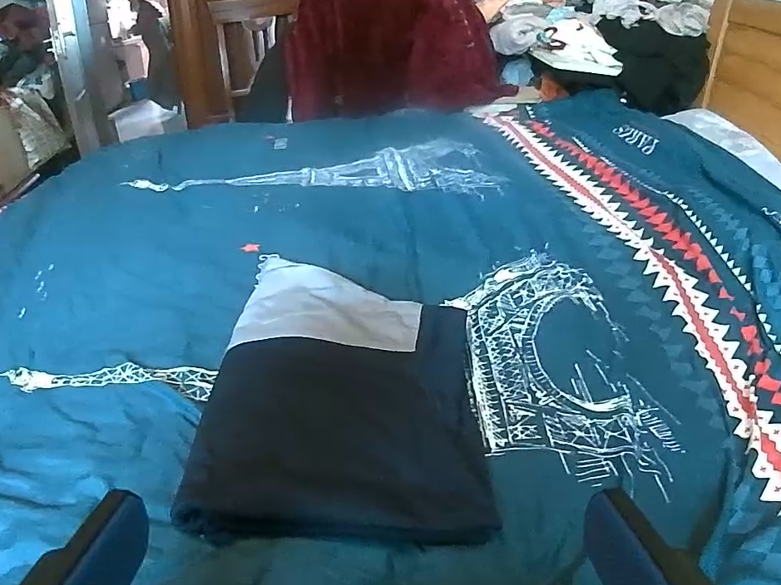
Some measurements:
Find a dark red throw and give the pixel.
(387, 45)
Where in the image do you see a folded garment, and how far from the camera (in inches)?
(337, 444), 17.0 inches
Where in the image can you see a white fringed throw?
There isn't a white fringed throw in this view.
